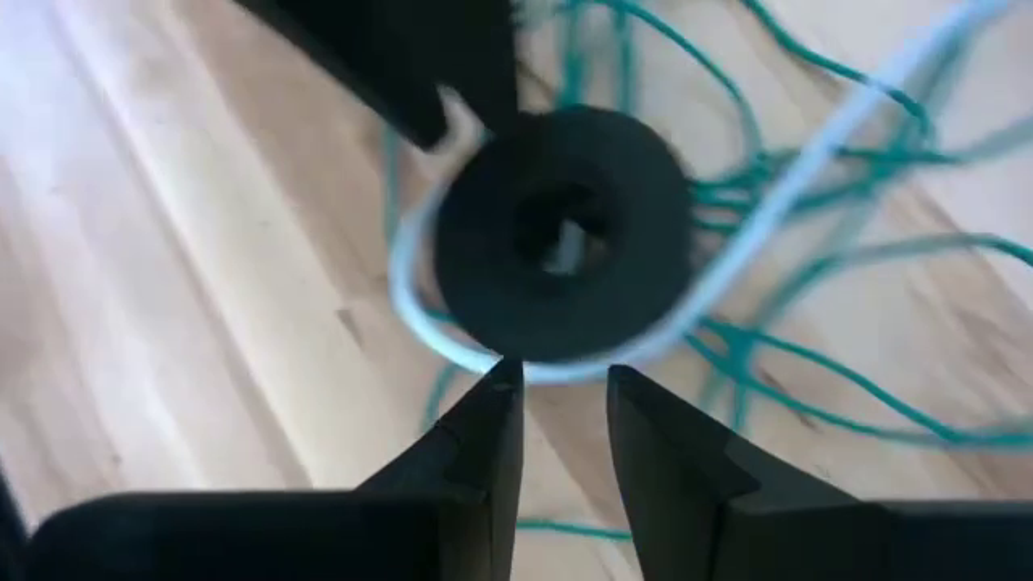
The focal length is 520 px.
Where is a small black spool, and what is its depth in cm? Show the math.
Location: (583, 168)
Endpoints: (436, 234), (690, 234)
Size in pixels = 690 - 436 = 254 px
Real size ≈ 6.5 cm
Distance from the camera = focal length × real size / size in pixels = 520 × 6.5 / 254 = 13.3 cm
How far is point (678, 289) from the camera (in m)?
0.121
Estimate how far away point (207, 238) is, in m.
0.210
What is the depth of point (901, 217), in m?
0.146
